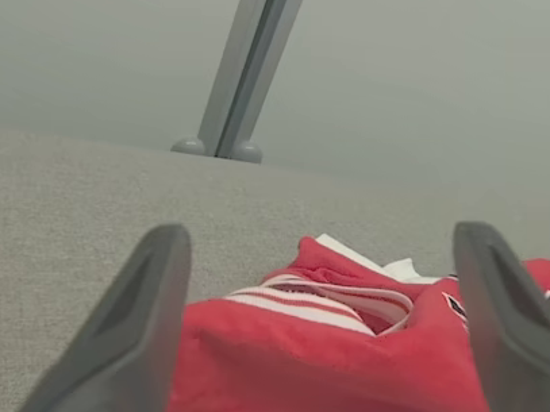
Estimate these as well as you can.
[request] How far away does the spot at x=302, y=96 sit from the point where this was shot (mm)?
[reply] That's 804 millimetres.
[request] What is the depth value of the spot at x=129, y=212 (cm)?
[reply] Around 36.2 centimetres.
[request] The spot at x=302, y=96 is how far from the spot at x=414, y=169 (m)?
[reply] My estimate is 0.212 metres.
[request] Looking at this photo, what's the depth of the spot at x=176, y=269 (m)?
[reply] It's 0.098 metres away.
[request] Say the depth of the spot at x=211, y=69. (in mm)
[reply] The depth is 735 millimetres.
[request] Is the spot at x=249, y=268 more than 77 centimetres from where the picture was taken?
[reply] nope
